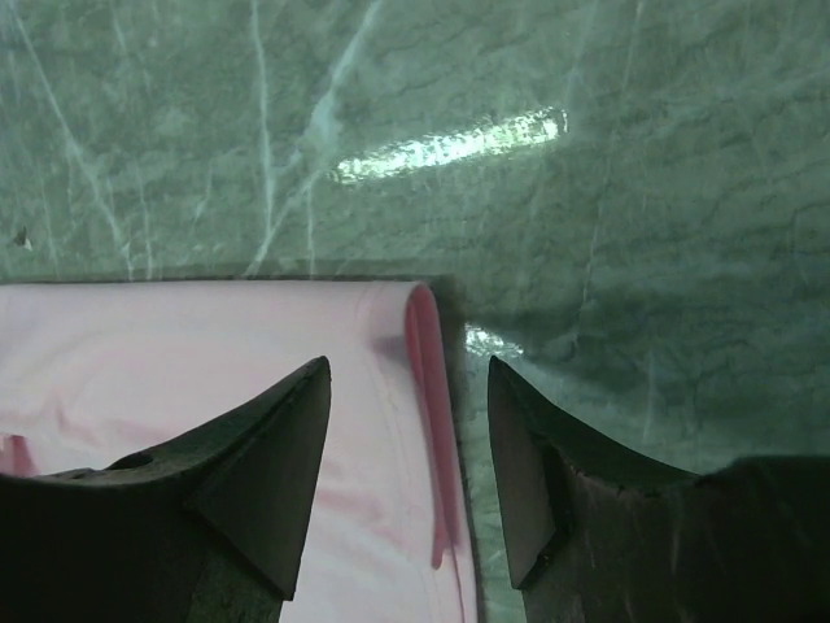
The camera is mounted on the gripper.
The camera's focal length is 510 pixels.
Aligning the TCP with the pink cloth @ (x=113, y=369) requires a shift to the left.
